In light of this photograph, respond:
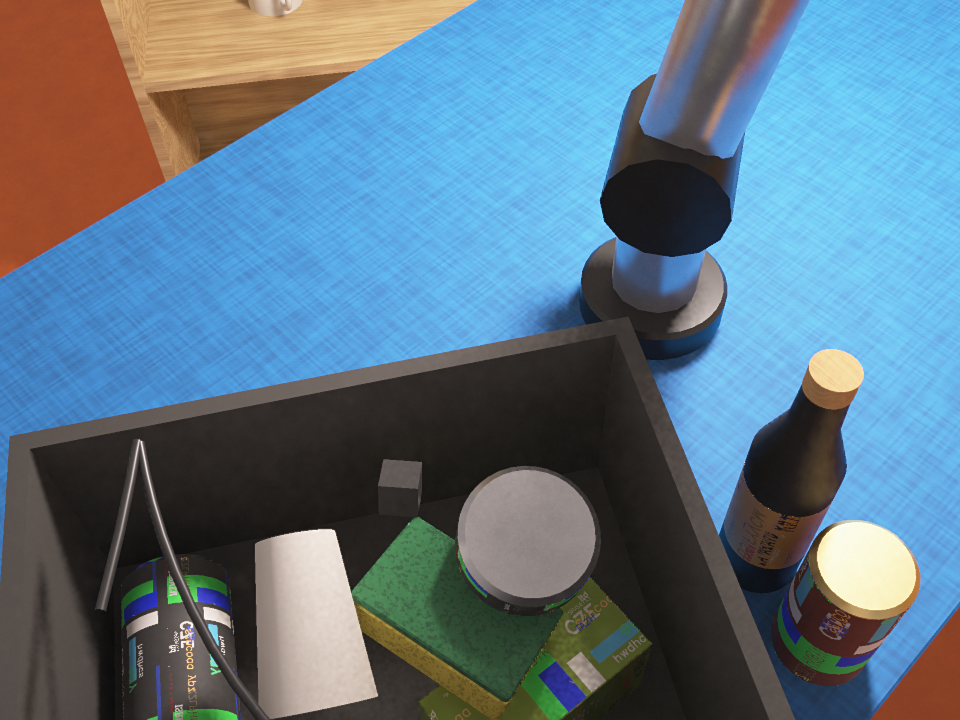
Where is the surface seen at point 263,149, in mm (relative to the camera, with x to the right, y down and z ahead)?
(-222, -216, 1040)

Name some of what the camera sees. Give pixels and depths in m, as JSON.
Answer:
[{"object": "can", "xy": [844, 601], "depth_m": 0.603}, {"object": "bottle", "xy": [791, 477], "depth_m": 0.620}]

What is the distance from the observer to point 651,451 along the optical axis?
63.6 cm

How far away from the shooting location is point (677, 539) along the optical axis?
2.020 feet

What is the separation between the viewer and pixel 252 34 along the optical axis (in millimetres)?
1525

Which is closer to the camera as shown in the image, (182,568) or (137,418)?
(137,418)

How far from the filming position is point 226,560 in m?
0.76

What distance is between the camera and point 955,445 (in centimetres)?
80.8

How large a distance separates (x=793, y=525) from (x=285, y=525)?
1.197 feet

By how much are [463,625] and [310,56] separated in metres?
1.10

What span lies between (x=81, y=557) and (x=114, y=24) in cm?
94.1

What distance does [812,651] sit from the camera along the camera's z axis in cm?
65.8

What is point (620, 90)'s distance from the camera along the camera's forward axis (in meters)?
1.08

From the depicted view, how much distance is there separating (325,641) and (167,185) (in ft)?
1.99

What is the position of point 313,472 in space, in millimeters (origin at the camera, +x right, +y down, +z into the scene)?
(-117, 79, 714)

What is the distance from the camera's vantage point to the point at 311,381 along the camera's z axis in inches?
25.52

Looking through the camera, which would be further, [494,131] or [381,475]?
[494,131]

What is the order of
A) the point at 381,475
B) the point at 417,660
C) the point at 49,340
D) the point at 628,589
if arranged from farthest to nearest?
the point at 49,340
the point at 628,589
the point at 381,475
the point at 417,660
